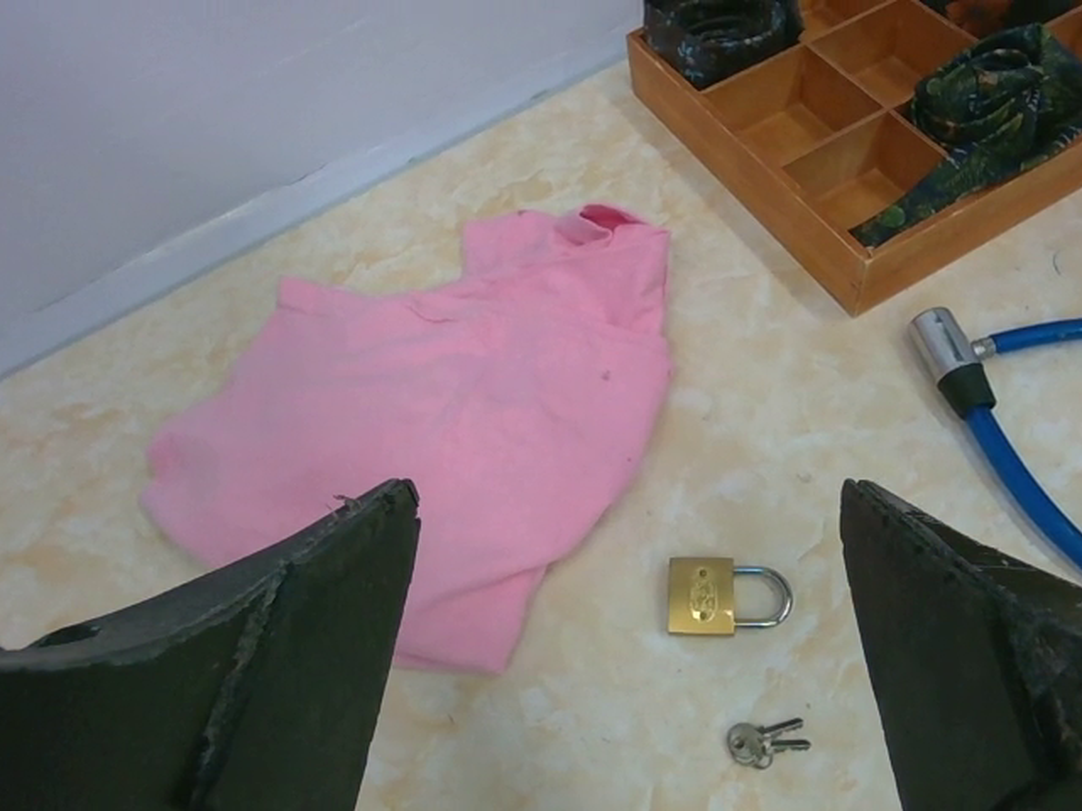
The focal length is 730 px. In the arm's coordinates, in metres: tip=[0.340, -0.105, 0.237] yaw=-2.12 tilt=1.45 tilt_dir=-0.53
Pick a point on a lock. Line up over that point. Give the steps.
Lock: at (702, 575)
Spot straight below the gripper: (707, 709)
Offset right in the image ≈ 0.003 m
Offset up in the image ≈ 0.059 m
Image right, in the arm's axes = (cos(yaw), sin(yaw)) = (cos(-2.12), sin(-2.12)) = (-0.522, -0.853)
Image up, in the arm's axes = (-sin(yaw), cos(yaw)) = (0.853, -0.522)
Move = offset right × image right + offset up × image up = 0.003 × (-0.522, -0.853) + 0.059 × (0.853, -0.522) = (0.049, -0.033) m
Goal = tip + move = (0.340, -0.105) + (0.049, -0.033) = (0.389, -0.138) m
Distance to move = √(0.049² + (-0.033)²) = 0.059 m
Lined up already (within 0.02 m)? 0.059 ≥ 0.02, so no
